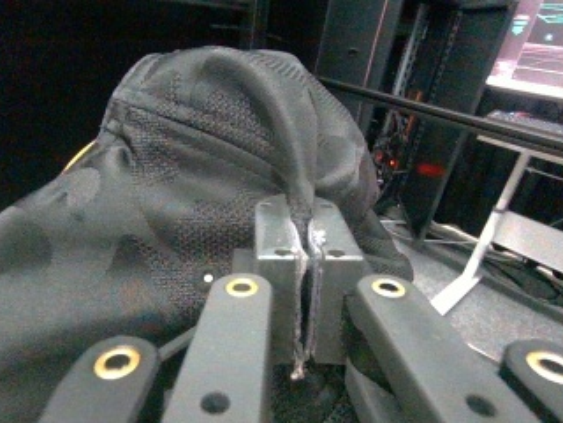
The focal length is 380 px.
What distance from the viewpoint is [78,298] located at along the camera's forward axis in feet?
0.320

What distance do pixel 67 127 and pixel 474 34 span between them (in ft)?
5.356

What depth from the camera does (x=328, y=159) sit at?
0.464 ft

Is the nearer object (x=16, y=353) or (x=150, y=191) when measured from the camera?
(x=16, y=353)

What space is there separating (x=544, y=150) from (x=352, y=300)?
111.2 centimetres

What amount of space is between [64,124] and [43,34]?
0.262m

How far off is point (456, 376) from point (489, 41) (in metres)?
1.759

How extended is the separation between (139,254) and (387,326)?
0.072m

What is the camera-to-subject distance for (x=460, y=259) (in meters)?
1.943

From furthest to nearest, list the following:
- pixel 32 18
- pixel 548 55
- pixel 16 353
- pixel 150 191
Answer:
pixel 548 55 > pixel 32 18 > pixel 150 191 > pixel 16 353

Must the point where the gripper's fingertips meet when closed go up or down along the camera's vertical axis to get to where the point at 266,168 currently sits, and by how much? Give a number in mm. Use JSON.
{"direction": "up", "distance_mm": 22}

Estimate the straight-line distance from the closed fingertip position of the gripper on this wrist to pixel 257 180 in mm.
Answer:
21

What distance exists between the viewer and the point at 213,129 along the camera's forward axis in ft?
0.381

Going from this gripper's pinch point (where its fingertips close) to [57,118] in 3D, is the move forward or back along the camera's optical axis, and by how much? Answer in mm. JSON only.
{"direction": "forward", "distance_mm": 1019}

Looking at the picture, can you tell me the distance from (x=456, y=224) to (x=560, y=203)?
1.646ft

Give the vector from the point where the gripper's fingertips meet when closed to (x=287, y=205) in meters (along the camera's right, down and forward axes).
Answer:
(0.001, -0.010, 0.000)

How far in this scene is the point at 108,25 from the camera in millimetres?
1148

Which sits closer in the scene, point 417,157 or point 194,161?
point 194,161

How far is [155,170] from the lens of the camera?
0.390 ft

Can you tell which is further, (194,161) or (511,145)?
(511,145)

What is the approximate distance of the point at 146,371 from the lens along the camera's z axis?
55 millimetres

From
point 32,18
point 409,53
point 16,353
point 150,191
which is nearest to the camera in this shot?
point 16,353

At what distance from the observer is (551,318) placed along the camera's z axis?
1691 millimetres

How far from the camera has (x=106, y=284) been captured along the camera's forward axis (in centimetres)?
10.2

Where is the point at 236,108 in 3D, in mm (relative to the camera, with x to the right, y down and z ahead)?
(-14, -32, 118)

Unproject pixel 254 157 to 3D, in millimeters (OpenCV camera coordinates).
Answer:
(-9, -17, 118)

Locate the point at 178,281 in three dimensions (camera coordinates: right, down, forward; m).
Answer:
(-0.029, 0.019, 0.104)
